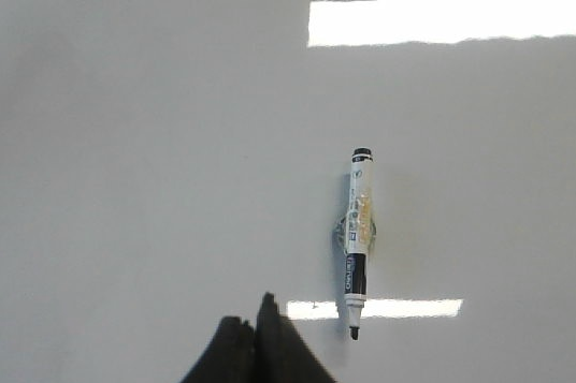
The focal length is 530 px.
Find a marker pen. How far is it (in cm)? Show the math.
Location: (360, 230)
Opposite edges: (352, 338), (365, 148)
Size in the image = √((365 − 352)² + (338 − 148)²) = 190 px
True size ≈ 13.5 cm
Depth = focal length × true size / size in the image = 530 × 13.5 / 190 = 37.7 cm
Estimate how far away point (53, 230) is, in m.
0.384
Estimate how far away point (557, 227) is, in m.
0.394
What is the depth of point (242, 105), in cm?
41.1
